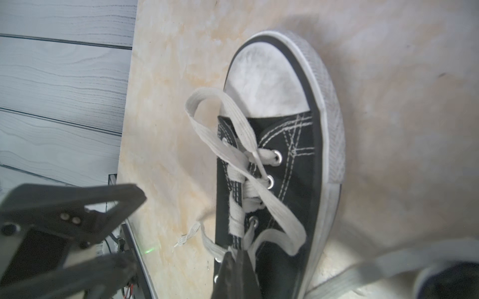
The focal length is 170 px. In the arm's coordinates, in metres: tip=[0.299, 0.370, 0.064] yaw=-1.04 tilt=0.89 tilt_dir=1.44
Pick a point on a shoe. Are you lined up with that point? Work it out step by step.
Shoe: pixel (277, 145)
Spot straight below the gripper: (256, 243)
Offset right in the image ≈ 0.017 m
Offset up in the image ≈ 0.057 m
Image right, in the arm's axes = (cos(yaw), sin(yaw)) = (cos(-1.04), sin(-1.04)) = (0.506, -0.862)
Image up, in the arm's axes = (-sin(yaw), cos(yaw)) = (0.862, 0.506)
Move = offset right · image right + offset up · image up = 0.017 · (0.506, -0.862) + 0.057 · (0.862, 0.506) = (0.058, 0.014) m
Target = tip + move = (0.299, 0.370) + (0.058, 0.014) = (0.357, 0.384) m
Length of the move = √(0.058² + 0.014²) = 0.060 m
Lined up (within 0.02 m)? 0.060 ≥ 0.02, so no
